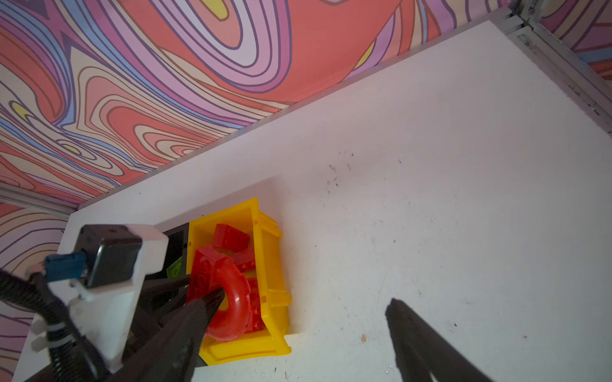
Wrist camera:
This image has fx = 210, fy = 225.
In the wrist camera view, aligning the jaws with the yellow container seen at column 264, row 343 takes a move of 0.033 m left and 0.184 m down.
The approach depth from the fingertips to the yellow container seen at column 264, row 343 is about 0.092 m.
